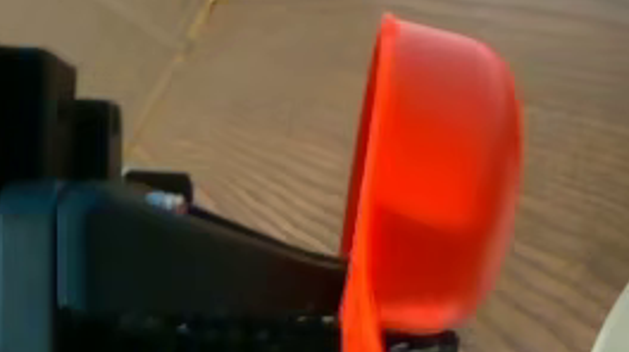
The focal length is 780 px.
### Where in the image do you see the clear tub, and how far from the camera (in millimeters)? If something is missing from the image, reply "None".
None

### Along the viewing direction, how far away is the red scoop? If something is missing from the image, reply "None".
around 129 mm

